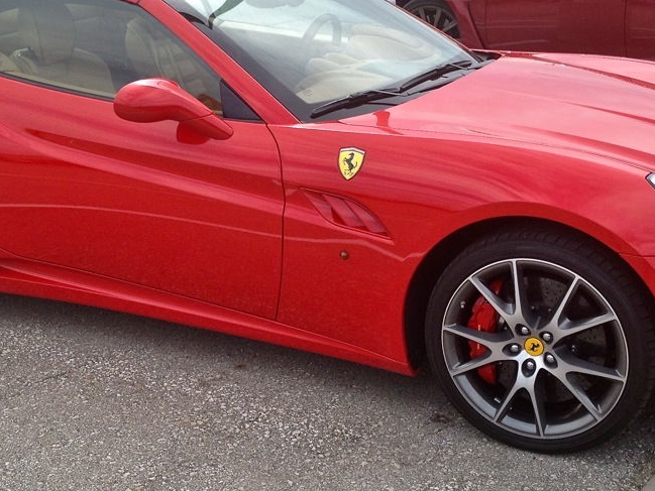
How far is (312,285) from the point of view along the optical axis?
12.2 ft

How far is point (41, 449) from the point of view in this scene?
361 centimetres

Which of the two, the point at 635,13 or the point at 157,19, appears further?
the point at 635,13

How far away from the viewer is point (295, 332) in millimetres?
3828

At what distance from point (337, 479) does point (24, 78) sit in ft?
6.32

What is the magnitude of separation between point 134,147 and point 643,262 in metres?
1.74

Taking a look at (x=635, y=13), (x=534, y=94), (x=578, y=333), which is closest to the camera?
(x=578, y=333)

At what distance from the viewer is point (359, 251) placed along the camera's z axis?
3622 millimetres

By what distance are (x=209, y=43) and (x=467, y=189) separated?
1.08 meters

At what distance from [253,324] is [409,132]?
2.73ft

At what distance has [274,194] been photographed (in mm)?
3715

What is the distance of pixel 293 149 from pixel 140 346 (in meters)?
1.11

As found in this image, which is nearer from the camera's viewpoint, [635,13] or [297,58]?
[297,58]

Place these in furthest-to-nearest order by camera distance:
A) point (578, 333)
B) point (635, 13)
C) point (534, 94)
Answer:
point (635, 13), point (534, 94), point (578, 333)

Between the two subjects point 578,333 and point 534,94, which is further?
point 534,94

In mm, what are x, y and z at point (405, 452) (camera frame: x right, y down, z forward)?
(239, 635, 3584)

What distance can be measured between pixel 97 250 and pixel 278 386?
80cm

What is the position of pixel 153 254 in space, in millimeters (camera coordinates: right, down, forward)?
(-596, 31, 3997)

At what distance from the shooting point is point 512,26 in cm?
810

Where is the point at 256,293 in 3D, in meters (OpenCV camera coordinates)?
(-0.23, 0.16, 3.84)

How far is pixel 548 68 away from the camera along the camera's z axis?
4463 millimetres

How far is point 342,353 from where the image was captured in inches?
149

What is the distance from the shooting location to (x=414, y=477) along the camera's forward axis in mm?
3440
